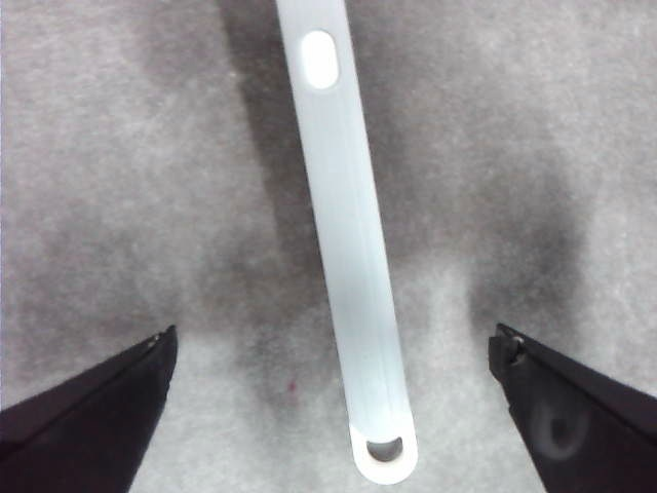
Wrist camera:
> To point the jaws dead-on at the grey handle at (344, 258), how much should they move horizontally and vertically in the end effector's frame?
right: 0.2 cm; up: 2.6 cm
